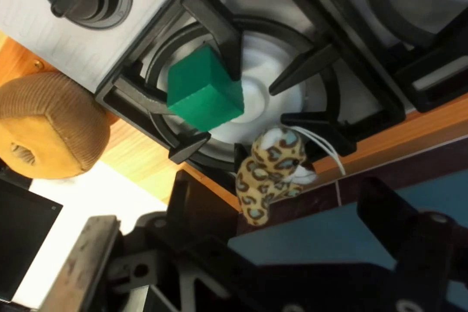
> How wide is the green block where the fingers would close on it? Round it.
~3 cm
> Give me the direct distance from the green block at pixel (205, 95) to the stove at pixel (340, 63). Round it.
~7 cm
